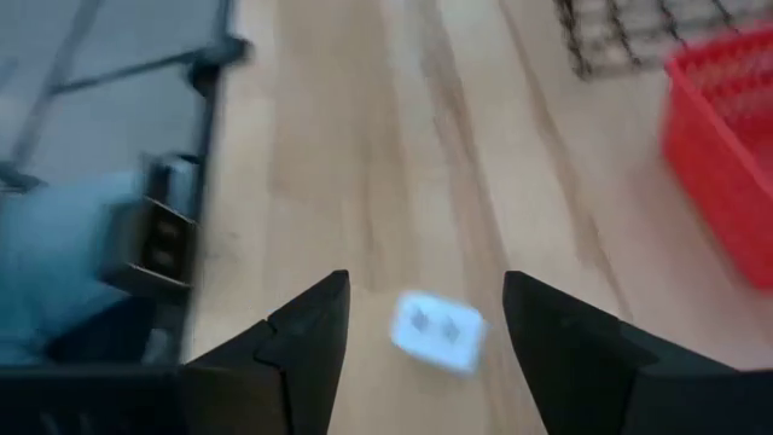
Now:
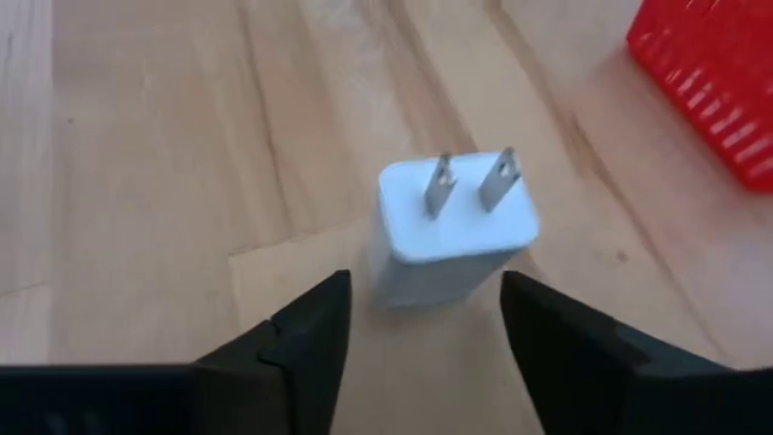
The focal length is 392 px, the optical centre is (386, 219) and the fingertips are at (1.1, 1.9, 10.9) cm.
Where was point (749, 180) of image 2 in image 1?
[755, 280]
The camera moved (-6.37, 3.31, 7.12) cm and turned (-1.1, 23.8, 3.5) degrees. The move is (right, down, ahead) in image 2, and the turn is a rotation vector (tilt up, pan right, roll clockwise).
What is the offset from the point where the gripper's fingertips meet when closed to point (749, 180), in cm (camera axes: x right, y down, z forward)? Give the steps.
Same point in image 1: (755, 280)
Lens distortion: small
Without the rotation = (755, 280) rotated by (1.1, -23.8, -3.5) degrees = (526, 246)
Disparity in x = 526 - 749 = -223 px
Pixels from centre = 526 - 386 = 140 px
Depth = (focal length · move right - pixels from centre · move ahead) / disparity = (392 · (-6.37) - 140 · 7.12) / (-223) = (-2497.04 - 996.8) / (-223) = -3493.84 / (-223) = 15.7 cm
Right of the camera ≈ 14.7 cm
Down from the camera ≈ -1.6 cm
Offset = (right, down, depth) - fingertips = (14.7, -1.6, 15.7) - (1.1, 1.9, 10.9) = (13.6, -3.5, 4.8) cm
Would the fingertips close on that exact spot? no
